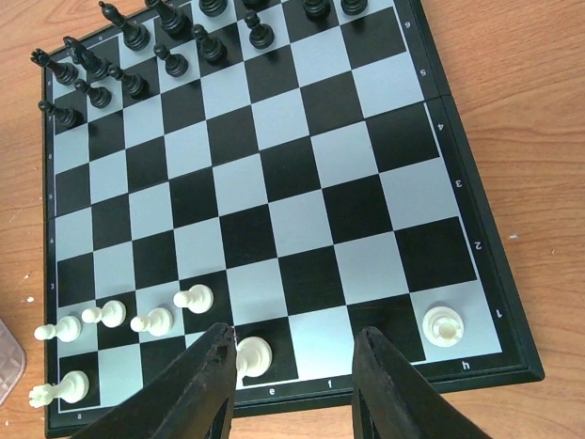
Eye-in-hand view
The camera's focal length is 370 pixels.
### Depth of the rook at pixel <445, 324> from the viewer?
roughly 14.8 cm

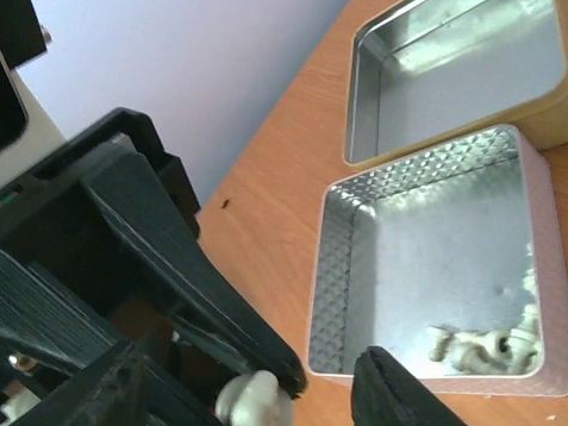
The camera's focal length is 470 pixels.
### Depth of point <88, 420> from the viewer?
roughly 6.0 cm

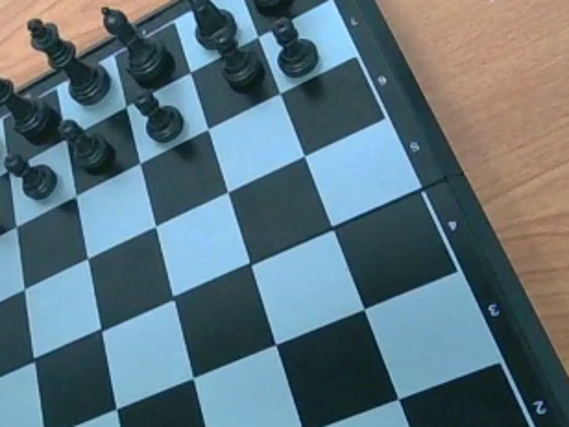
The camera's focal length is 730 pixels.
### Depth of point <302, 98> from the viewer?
roughly 28.3 cm

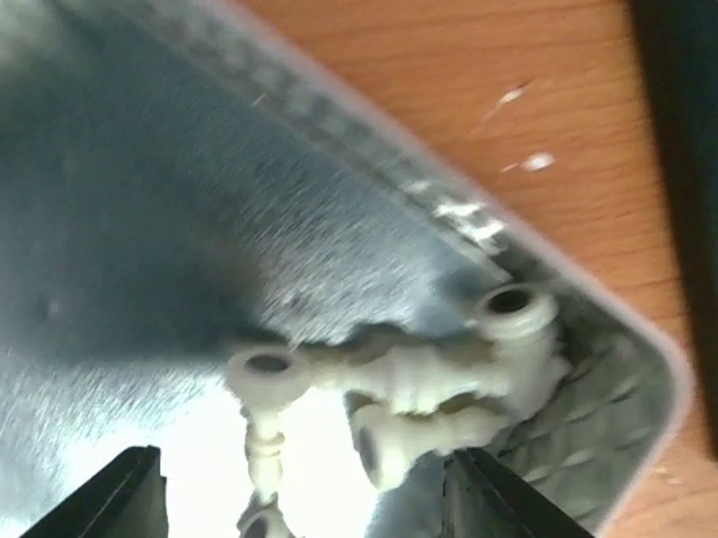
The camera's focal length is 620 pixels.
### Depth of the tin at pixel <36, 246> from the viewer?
roughly 14.2 cm

